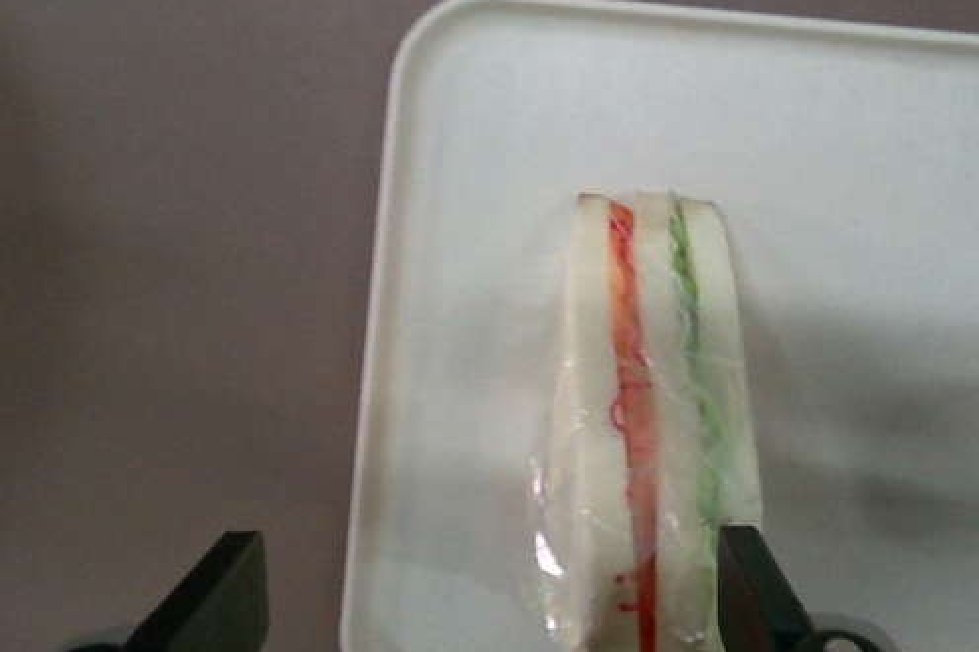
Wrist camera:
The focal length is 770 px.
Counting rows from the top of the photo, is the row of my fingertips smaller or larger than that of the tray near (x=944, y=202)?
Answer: larger
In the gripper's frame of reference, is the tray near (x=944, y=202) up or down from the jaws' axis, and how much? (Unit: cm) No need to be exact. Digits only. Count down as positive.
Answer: -6
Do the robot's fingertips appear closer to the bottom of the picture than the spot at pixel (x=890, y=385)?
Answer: yes
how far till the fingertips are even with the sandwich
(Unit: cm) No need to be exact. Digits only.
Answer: 2
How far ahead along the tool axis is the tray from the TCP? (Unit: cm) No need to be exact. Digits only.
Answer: 8
